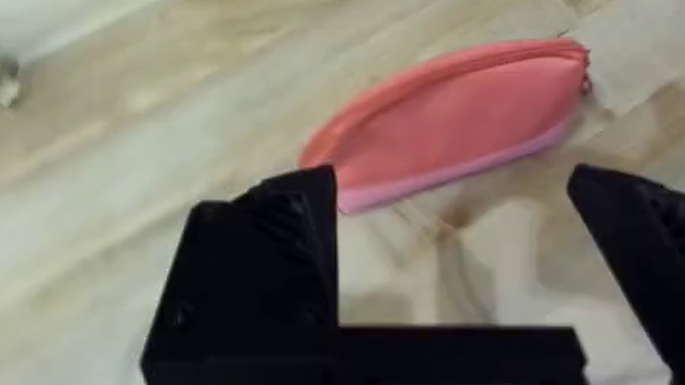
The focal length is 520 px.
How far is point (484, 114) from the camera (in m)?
0.380
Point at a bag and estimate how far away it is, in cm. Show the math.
Pixel: (471, 109)
Endpoints: (304, 166), (585, 72)
Apparent size = sqrt((585 - 304)^2 + (166 - 72)^2) = 296 px
Real size ≈ 22.4 cm
Depth = focal length * real size / apparent size = 520 * 22.4 / 296 = 39.4 cm
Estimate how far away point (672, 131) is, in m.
0.456
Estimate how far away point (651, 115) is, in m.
0.459
